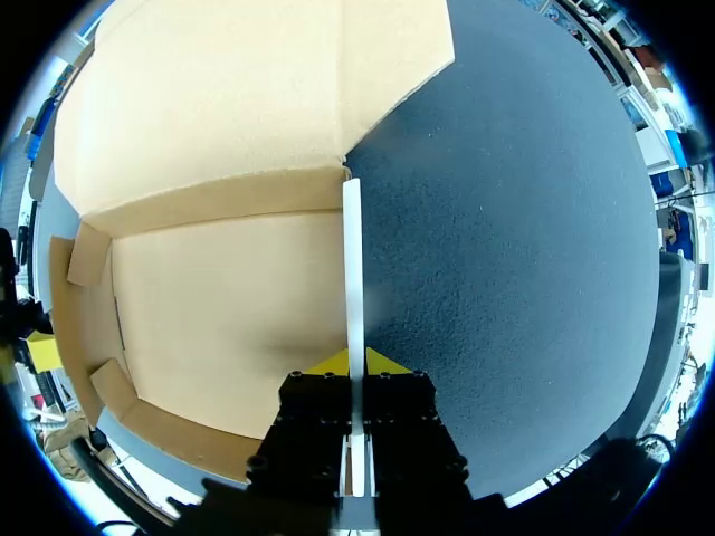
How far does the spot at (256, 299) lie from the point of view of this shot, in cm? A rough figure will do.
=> Depth: 11cm.
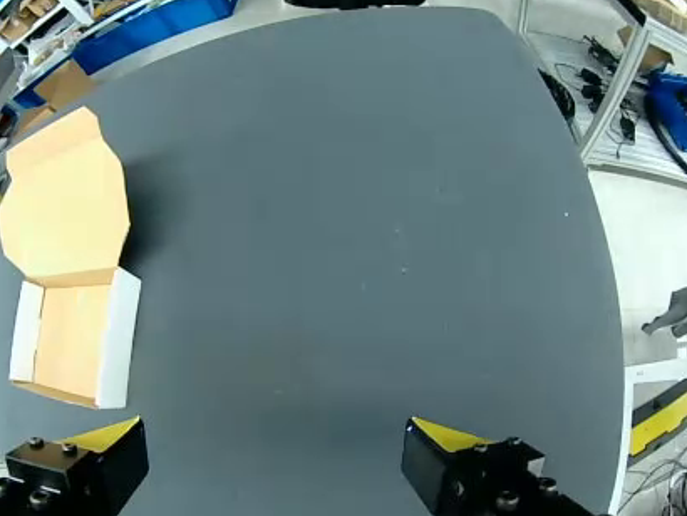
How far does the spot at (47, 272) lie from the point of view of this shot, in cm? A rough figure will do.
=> Depth: 32cm.
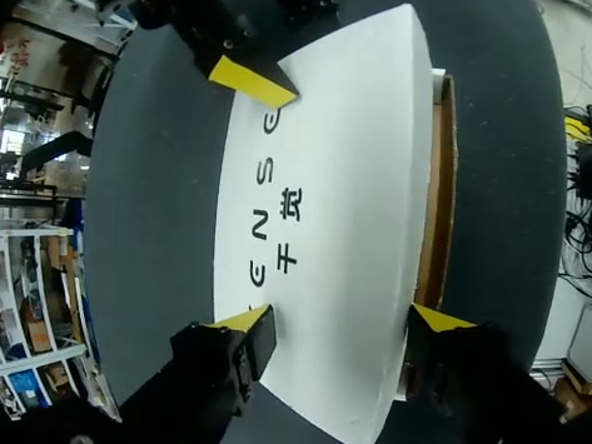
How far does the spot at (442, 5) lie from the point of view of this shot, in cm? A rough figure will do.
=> Depth: 15cm.
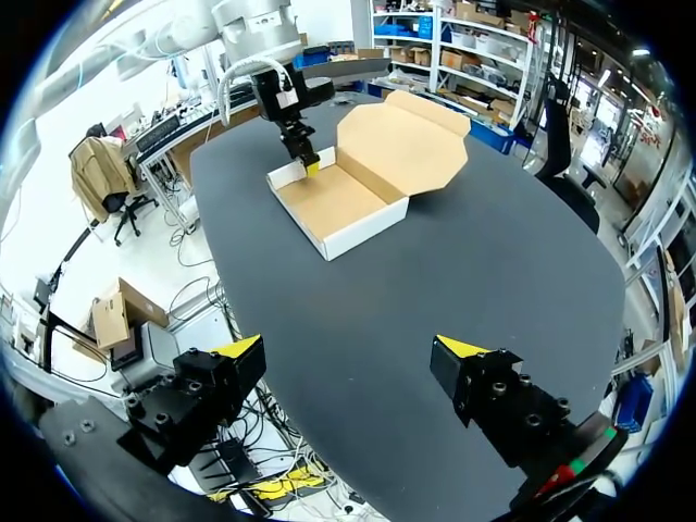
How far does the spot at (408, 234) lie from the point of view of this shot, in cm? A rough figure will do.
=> Depth: 32cm.
